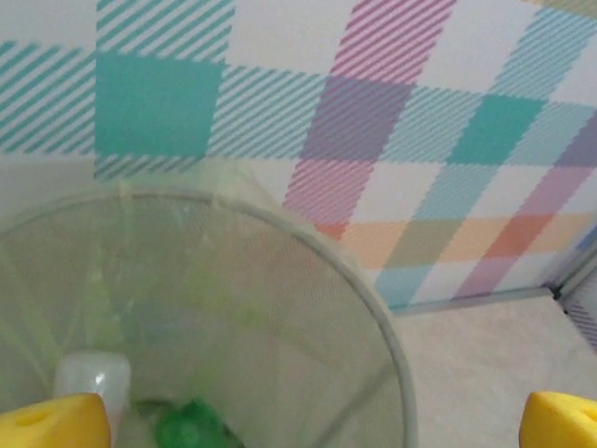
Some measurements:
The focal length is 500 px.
### Looking at the gripper, is the bin near <232, 307> off to its left or its right?
Left.

### What is the remaining forward travel for the fingers to reach the bin near <232, 307>, in cm? A rough figure will do. Say it as you would aloud.
Twenty-seven centimetres.

